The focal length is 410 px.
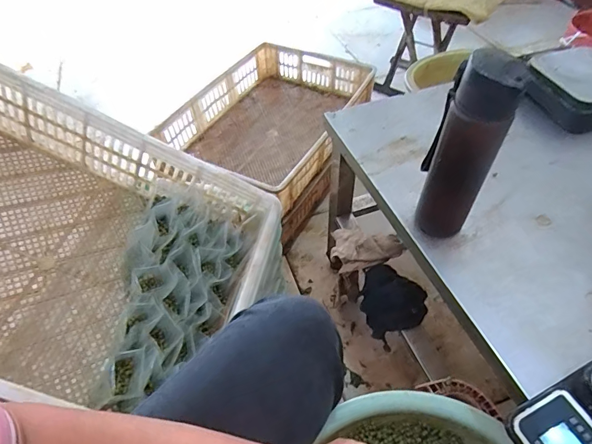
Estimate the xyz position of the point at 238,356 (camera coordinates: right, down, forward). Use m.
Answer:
(-0.057, 0.134, 0.402)

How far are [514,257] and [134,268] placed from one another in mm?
540

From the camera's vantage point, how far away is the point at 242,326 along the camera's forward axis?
17.08 inches

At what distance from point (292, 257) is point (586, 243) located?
653 mm

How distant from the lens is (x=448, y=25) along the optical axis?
1.34m

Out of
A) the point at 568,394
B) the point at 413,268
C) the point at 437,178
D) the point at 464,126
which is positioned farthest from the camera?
the point at 413,268

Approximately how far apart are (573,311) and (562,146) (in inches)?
12.77

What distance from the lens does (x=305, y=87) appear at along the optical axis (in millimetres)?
1386

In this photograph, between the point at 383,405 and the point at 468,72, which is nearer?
the point at 468,72

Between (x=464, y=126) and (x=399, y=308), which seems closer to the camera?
(x=464, y=126)

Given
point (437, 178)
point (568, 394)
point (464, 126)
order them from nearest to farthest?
1. point (568, 394)
2. point (464, 126)
3. point (437, 178)

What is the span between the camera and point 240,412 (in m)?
0.37

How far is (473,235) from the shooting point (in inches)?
21.21

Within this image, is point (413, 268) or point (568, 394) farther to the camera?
point (413, 268)

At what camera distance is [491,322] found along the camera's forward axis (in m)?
0.46

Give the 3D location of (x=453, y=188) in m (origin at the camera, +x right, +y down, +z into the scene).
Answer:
(0.190, -0.040, 0.487)

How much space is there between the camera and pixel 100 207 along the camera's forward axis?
778mm

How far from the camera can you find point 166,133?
108.9cm

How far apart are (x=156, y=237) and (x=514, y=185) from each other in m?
0.57

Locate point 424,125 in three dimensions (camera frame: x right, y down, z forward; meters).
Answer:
(0.214, -0.160, 0.673)

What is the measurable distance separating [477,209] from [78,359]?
2.115 feet

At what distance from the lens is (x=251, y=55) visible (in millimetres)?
1323

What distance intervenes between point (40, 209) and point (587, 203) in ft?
2.90
